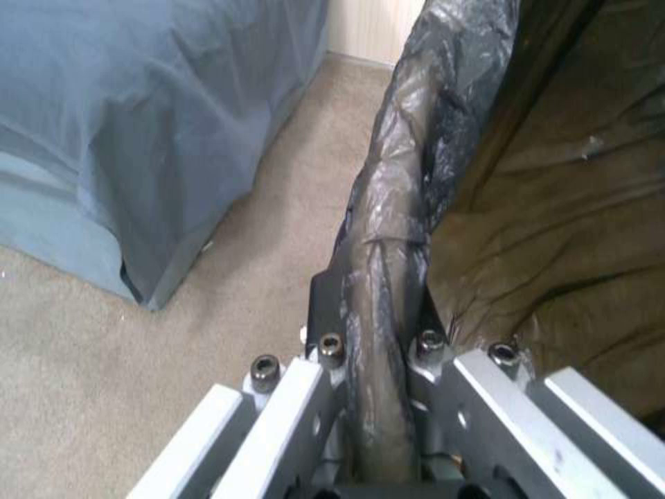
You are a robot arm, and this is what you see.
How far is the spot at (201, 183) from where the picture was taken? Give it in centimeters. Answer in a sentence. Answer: The camera is separated from the spot at (201, 183) by 37.5 cm.
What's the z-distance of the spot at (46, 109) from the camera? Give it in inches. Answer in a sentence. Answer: The distance between the lens and the spot at (46, 109) is 10.3 in.
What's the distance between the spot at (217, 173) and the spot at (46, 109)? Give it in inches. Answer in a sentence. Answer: The straight-line distance between the spot at (217, 173) and the spot at (46, 109) is 6.3 in.
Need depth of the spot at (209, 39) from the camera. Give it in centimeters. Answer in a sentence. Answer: Looking through the camera, the spot at (209, 39) is about 36.8 cm away.
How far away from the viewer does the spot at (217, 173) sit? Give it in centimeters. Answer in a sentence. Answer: The camera sees the spot at (217, 173) at a depth of 39.5 cm.
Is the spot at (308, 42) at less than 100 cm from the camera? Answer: Yes.
